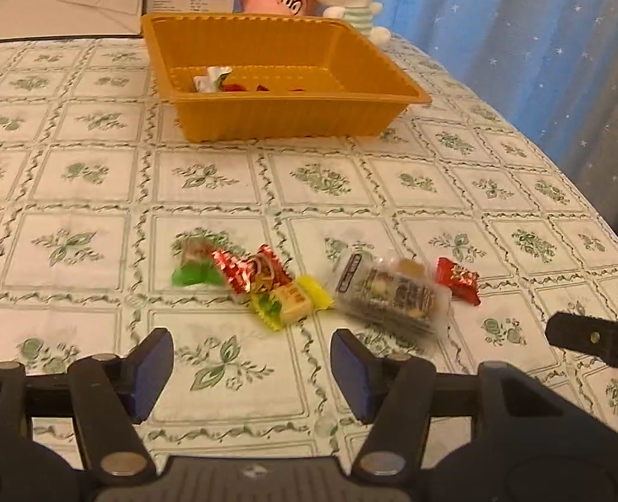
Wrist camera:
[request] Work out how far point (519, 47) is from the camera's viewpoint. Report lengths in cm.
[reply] approx. 87.4 cm
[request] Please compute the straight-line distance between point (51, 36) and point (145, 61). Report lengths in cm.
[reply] approx. 18.2 cm
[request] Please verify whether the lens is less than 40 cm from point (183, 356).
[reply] yes
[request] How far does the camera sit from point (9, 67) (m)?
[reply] approx. 0.429 m
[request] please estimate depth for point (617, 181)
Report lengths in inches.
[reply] approx. 41.5 in
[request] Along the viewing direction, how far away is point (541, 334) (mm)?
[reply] approx. 310 mm
